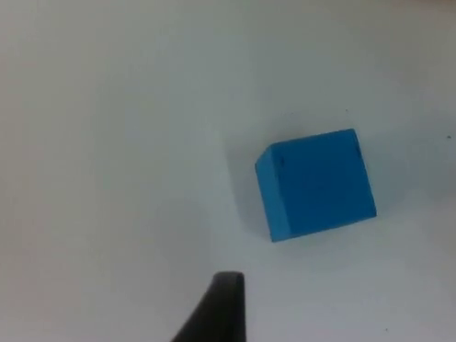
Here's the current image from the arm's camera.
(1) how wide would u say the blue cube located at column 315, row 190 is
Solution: The real width of the blue cube located at column 315, row 190 is roughly 6.3 centimetres.
